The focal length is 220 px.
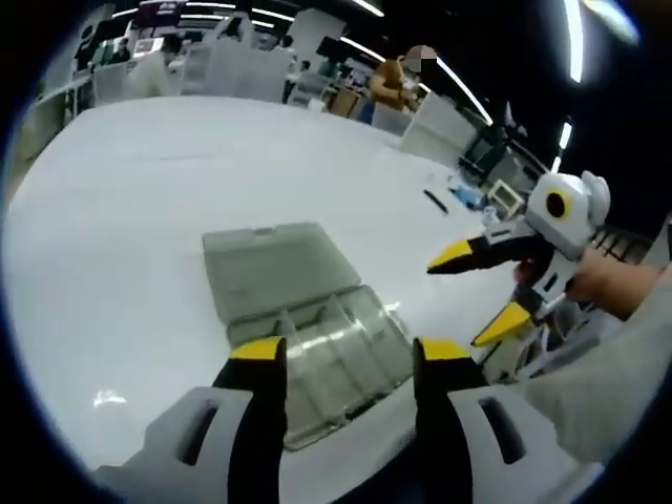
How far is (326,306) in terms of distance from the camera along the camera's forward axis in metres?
0.24

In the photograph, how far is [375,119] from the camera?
132.1 cm

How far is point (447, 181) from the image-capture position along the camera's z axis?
106.0cm

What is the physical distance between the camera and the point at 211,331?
0.18 m

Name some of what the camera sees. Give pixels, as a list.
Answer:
- white counter (116, 242)

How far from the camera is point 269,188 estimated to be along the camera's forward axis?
384mm

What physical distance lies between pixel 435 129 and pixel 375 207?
0.96 metres

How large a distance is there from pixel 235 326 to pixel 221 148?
0.43 metres

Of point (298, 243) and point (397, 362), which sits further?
point (298, 243)

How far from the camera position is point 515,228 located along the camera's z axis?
0.18m

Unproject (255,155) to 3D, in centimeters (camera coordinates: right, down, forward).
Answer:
(-20.2, -19.9, 44.8)

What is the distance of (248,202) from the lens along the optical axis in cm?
33.7

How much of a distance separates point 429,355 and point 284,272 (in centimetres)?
20.2

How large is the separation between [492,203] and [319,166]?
41.05 inches

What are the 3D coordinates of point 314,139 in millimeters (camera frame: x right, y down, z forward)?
(-100, -341, 664)

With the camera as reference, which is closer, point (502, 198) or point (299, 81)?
point (502, 198)

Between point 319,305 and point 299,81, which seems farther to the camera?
point 299,81

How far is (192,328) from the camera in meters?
0.17
